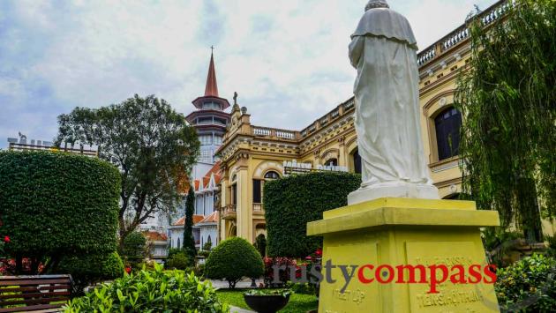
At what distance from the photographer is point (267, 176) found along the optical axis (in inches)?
997

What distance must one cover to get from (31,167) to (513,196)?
33.2 feet

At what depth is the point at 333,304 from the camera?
320 centimetres

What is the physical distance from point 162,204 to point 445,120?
1571cm

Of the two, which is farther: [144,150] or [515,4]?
[144,150]

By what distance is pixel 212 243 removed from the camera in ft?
122

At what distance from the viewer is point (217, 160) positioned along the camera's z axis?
168 ft

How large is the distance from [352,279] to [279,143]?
74.7 ft

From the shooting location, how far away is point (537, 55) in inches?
263

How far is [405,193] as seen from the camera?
10.2 ft

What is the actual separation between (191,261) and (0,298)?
81.4ft

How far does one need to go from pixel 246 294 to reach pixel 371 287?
20.0 ft

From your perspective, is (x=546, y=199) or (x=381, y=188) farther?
(x=546, y=199)

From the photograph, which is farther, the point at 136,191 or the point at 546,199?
the point at 136,191

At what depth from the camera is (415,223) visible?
8.91 ft

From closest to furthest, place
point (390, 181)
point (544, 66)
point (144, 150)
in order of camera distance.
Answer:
point (390, 181) < point (544, 66) < point (144, 150)

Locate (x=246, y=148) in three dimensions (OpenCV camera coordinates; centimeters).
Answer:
(-194, -49, 2484)

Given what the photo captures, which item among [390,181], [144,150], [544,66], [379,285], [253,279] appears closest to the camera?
[379,285]

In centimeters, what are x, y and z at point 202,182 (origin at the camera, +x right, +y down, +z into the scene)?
(-841, 285, 4475)

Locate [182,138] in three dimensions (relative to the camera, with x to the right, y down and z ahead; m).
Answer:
(-5.38, -0.99, 22.56)

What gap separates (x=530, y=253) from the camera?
9.14m

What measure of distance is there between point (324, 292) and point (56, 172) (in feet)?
27.2

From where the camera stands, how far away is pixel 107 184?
1020 centimetres
